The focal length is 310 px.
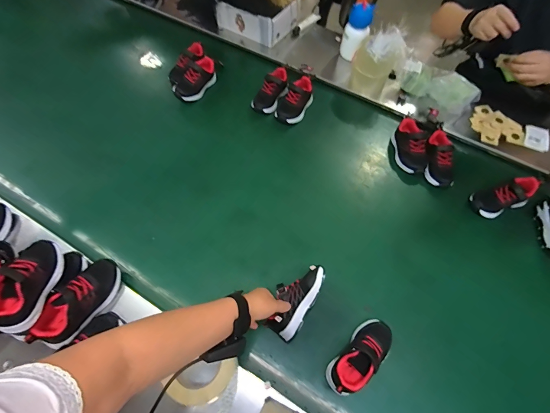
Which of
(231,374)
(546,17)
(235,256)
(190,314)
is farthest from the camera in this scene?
(546,17)

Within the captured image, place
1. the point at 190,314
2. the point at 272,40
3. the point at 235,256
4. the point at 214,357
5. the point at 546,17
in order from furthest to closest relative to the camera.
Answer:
1. the point at 272,40
2. the point at 546,17
3. the point at 235,256
4. the point at 214,357
5. the point at 190,314

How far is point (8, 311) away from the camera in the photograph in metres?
0.480

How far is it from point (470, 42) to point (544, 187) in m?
0.417

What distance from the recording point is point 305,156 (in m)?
0.854

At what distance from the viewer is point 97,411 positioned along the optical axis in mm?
261

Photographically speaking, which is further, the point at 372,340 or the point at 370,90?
the point at 370,90

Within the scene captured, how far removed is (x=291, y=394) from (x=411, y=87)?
85.0cm

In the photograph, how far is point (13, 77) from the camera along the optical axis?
1.331m

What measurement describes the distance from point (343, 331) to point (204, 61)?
0.812 metres

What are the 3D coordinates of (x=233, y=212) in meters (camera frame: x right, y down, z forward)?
(-0.100, 0.015, 0.742)

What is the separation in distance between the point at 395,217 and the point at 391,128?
283 millimetres

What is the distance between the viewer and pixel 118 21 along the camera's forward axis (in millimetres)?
1113

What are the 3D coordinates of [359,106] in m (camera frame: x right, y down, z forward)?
(0.254, -0.299, 0.926)

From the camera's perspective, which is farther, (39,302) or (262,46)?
(262,46)

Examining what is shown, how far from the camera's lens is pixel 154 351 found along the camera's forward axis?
0.321m

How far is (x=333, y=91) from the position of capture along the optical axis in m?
0.935

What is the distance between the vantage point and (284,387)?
0.562 m

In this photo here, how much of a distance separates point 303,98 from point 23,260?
72.9cm

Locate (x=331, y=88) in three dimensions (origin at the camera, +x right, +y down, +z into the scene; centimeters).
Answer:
(17.2, -35.8, 93.9)

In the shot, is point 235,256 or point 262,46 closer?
point 235,256

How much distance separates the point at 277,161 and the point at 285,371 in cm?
50.7

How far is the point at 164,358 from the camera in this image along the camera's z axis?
1.091ft
